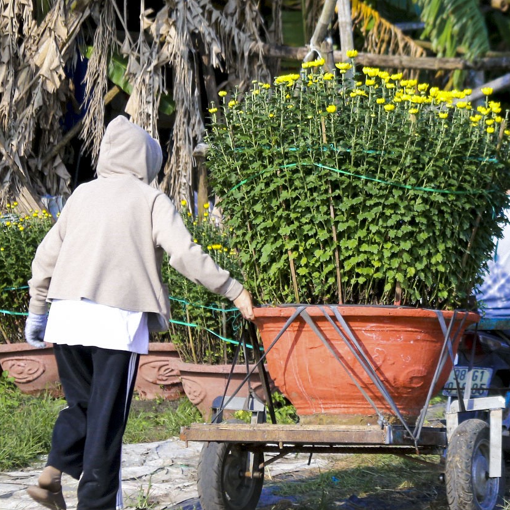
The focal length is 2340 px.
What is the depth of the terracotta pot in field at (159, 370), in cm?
1446.1
